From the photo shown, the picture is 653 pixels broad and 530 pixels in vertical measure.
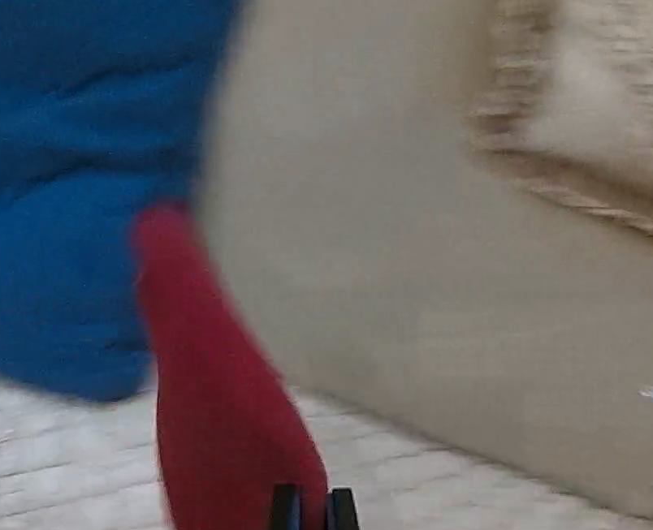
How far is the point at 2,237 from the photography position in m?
0.340

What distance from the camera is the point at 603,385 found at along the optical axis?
365mm

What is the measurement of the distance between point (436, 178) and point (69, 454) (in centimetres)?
34.2

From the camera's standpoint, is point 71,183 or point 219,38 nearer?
point 71,183

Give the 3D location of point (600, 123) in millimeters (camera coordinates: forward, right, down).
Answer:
(320, 200, -115)

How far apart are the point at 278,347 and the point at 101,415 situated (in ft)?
0.571

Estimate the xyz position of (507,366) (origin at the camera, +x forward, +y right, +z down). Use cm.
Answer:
(39.0, 15.2, 8.0)

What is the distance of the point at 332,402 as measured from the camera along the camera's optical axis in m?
0.432

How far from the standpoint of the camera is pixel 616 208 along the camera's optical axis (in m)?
0.346

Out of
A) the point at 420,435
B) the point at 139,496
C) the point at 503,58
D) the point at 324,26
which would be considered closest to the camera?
the point at 139,496

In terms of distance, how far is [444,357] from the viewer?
40.5cm

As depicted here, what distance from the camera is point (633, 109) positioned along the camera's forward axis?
0.302 meters

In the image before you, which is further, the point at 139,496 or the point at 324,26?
the point at 324,26

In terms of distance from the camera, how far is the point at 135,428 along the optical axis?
1.101 ft

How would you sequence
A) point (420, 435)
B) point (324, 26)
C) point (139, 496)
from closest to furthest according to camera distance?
point (139, 496)
point (324, 26)
point (420, 435)

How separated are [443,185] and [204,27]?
8.80 inches

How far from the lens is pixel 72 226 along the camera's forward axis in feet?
1.108

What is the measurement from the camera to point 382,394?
1.412 ft

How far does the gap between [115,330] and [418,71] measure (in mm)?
306

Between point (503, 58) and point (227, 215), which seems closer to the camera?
point (503, 58)

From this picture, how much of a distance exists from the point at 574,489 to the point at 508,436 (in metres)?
0.088

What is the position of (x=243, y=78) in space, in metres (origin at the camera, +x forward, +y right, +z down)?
(0.397, -0.067, -0.161)

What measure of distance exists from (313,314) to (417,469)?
160 mm
